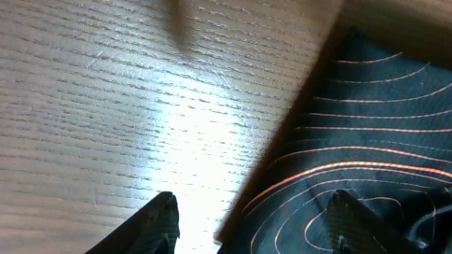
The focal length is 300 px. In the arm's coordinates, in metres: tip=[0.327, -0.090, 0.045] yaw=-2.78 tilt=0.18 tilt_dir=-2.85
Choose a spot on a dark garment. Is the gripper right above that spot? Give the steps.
Dark garment: pixel (410, 136)
Going straight down, the gripper lands at: (232, 117)
Offset right in the picture ≈ 0.094 m
Offset up in the picture ≈ -0.017 m
Picture right, in the arm's axes = (cos(yaw), sin(yaw)) = (cos(-2.78), sin(-2.78)) = (-0.935, -0.354)
Picture up, in the arm's axes = (-sin(yaw), cos(yaw)) = (0.354, -0.935)
Move = offset right * picture right + offset up * picture up = 0.094 * (-0.935, -0.354) + (-0.017) * (0.354, -0.935) = (-0.094, -0.017) m
Target = tip + move = (0.327, -0.090) + (-0.094, -0.017) = (0.233, -0.107) m
Distance to move = sqrt((-0.094)^2 + (-0.017)^2) = 0.096 m
Lined up (within 0.02 m)? 0.096 >= 0.02, so no
